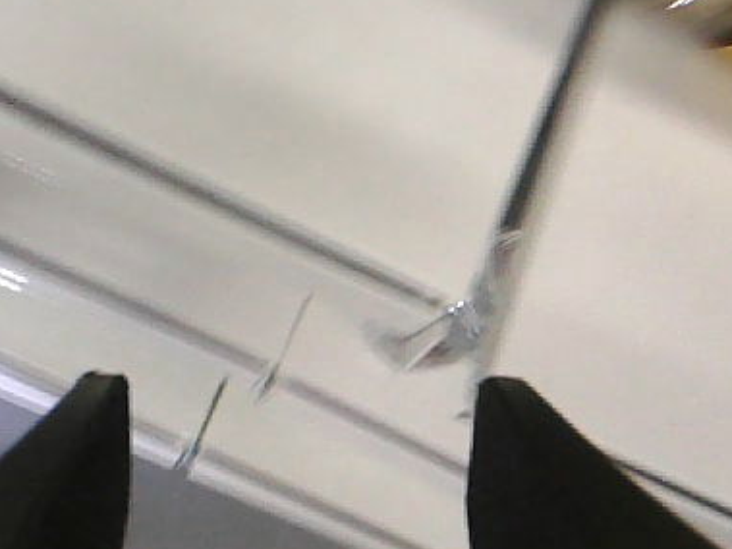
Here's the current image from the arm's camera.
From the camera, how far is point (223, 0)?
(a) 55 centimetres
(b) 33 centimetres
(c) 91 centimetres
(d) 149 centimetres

b

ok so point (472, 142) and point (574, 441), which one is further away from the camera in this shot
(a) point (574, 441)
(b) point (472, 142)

b

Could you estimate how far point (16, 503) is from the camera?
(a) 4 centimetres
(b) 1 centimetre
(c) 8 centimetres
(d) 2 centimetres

c

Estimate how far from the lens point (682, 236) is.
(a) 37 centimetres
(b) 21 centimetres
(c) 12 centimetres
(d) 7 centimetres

a

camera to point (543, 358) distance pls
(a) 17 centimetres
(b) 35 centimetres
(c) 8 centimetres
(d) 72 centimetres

b

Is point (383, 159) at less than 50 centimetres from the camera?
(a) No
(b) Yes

b

